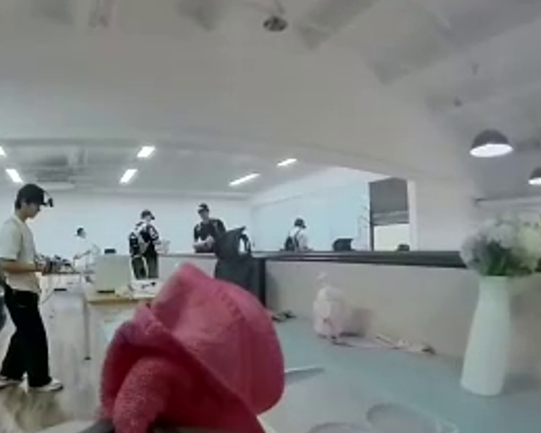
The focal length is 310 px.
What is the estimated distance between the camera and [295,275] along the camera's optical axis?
4.537ft

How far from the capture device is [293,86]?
13.703ft

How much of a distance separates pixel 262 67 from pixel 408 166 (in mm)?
2859

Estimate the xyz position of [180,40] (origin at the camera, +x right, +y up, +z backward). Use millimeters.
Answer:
(-872, 2023, -3342)

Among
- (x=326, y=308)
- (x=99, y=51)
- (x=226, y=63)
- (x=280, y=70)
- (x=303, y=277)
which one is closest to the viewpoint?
(x=326, y=308)

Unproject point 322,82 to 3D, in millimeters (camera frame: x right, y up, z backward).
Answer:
(767, 1787, -4421)

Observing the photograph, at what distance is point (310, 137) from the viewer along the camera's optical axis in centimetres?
434.7

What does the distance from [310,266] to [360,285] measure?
255 mm

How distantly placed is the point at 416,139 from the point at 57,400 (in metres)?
5.96

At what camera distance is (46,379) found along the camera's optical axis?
1.66m

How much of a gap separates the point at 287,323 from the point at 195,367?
3.862 feet

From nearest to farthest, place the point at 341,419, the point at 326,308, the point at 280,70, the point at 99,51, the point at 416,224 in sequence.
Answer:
1. the point at 341,419
2. the point at 326,308
3. the point at 99,51
4. the point at 280,70
5. the point at 416,224

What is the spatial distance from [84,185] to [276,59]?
142.34 inches

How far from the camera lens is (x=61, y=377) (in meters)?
1.89

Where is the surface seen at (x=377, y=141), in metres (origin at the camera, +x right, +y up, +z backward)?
(1.611, 1.115, -4.995)

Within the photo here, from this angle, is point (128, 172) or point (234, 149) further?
point (128, 172)

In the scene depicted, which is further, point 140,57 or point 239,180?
point 239,180

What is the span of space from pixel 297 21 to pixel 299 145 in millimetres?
1501

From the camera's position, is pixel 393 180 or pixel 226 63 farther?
pixel 393 180

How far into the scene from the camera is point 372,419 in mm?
360

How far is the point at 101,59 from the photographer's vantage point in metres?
2.84

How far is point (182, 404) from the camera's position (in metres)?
0.09

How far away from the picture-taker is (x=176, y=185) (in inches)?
217.38
